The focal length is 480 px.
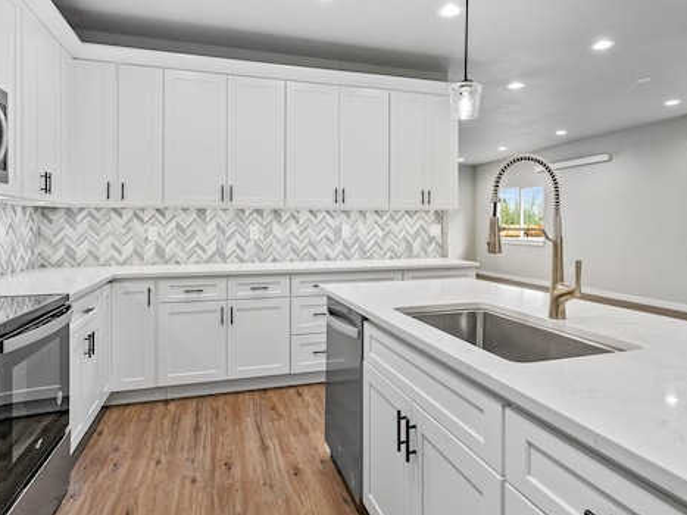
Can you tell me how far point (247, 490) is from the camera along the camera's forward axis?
2.33m

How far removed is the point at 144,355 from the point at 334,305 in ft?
5.72

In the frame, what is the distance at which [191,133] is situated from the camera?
12.3ft

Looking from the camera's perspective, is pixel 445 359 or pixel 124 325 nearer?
pixel 445 359

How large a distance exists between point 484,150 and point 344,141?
589 cm

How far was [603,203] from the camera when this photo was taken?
25.6ft

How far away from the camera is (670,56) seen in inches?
164

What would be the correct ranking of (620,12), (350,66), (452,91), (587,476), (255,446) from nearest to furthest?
(587,476)
(452,91)
(255,446)
(620,12)
(350,66)

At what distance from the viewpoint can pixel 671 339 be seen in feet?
4.29

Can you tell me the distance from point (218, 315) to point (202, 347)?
9.9 inches

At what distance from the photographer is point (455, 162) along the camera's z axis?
446 centimetres

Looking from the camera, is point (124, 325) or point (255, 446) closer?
point (255, 446)

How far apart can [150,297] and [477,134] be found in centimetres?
595

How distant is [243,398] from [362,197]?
6.21 ft

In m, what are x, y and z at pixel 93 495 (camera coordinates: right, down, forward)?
(-1.14, 1.09, 2.32)

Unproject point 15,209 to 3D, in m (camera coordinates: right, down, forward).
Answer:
(-2.16, -0.32, 3.31)

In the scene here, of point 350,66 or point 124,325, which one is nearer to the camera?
point 124,325

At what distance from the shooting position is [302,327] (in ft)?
12.3

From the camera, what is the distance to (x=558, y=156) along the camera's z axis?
8825 mm

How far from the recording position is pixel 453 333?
1.99m

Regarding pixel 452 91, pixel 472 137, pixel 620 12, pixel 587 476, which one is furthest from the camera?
pixel 472 137

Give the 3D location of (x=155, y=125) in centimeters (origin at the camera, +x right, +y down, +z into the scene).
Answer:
(-141, -99, 369)

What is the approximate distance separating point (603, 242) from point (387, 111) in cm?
546
